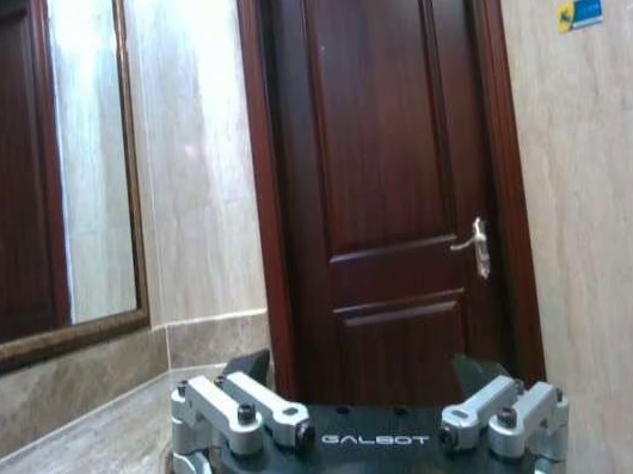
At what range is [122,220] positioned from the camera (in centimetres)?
142.6

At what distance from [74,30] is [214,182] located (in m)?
0.71

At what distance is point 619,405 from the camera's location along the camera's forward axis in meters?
1.05

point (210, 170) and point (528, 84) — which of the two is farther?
point (210, 170)

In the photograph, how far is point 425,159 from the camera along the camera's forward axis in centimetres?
130.2

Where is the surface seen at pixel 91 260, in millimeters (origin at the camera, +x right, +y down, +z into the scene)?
(-811, 64, 1449)

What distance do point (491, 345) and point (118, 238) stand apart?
52.26 inches

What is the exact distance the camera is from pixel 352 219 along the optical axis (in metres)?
1.35

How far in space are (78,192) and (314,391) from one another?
1023 millimetres

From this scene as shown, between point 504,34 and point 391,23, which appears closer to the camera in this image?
point 504,34

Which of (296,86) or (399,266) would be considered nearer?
(399,266)

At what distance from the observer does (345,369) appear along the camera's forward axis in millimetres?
1342

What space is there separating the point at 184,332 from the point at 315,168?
622 mm

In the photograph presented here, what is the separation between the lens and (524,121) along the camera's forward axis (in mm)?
1142

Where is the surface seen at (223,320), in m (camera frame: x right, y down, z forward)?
(-0.307, 0.210, 1.322)

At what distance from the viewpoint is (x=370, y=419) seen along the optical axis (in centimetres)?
13.4

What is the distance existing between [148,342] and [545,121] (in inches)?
53.14

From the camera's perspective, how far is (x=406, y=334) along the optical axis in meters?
1.30

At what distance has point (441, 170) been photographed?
1.29 metres

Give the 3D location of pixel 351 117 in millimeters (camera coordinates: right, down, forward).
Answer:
(129, -320, 1367)

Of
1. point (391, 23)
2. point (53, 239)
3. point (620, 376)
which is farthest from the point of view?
point (53, 239)

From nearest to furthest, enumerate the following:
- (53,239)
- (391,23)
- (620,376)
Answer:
1. (620,376)
2. (391,23)
3. (53,239)

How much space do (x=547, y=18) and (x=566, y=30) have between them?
6.3 centimetres
